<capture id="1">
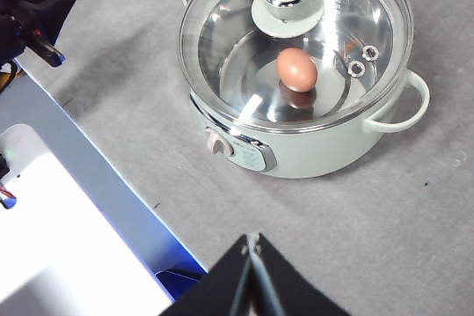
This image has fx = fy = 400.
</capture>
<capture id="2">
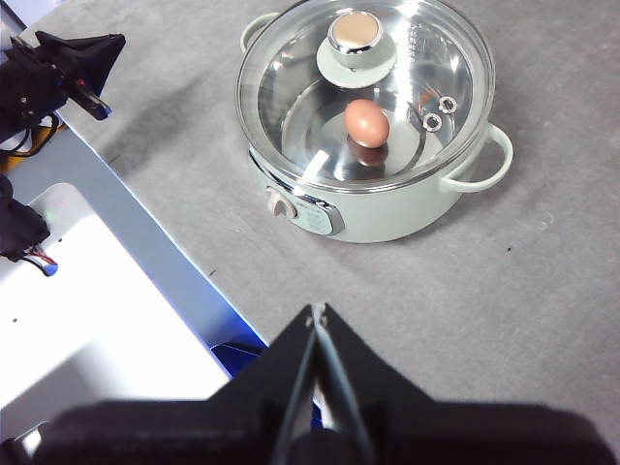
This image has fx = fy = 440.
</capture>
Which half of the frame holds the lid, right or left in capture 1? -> right
